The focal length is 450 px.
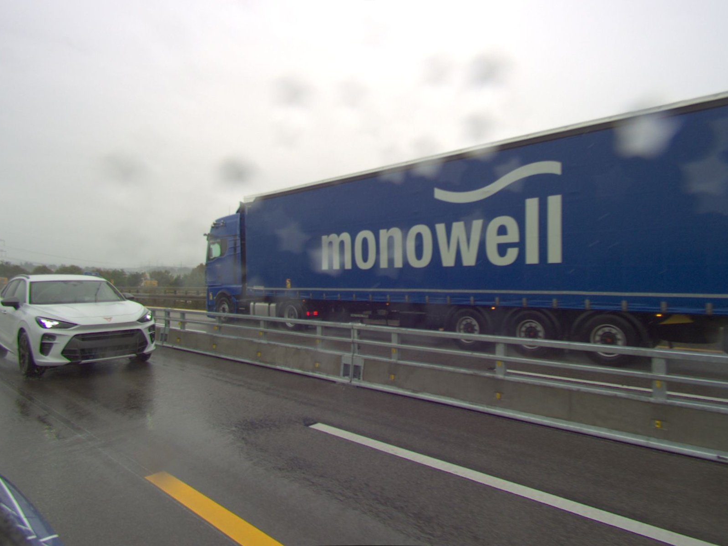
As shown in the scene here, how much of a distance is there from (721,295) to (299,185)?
9615 mm

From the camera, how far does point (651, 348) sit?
392 cm

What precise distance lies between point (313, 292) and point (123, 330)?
4751mm

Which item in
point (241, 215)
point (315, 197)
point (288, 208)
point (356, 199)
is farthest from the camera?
point (241, 215)

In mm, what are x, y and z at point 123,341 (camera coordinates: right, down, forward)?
(-4560, 1272, 8705)

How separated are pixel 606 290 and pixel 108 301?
9130mm

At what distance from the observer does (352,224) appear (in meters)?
11.1

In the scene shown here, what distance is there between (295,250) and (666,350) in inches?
391

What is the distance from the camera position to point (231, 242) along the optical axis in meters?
15.2

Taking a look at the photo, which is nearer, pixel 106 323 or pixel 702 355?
pixel 702 355

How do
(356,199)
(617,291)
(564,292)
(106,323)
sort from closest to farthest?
(617,291), (564,292), (106,323), (356,199)

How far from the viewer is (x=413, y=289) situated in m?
9.93

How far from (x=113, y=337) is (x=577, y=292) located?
8.28m

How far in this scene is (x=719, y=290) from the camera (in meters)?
6.33

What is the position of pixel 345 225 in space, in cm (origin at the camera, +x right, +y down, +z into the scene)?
(-45, -115, 1127)

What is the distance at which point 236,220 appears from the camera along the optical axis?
14.7 metres

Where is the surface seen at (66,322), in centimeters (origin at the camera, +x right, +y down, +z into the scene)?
(-509, 83, 788)

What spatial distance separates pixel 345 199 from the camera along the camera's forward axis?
11.3 meters

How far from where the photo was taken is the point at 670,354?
3844 millimetres

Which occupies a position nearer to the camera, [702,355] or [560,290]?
[702,355]

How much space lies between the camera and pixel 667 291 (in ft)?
22.1

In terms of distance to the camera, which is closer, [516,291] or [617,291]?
[617,291]

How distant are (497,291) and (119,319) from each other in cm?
717
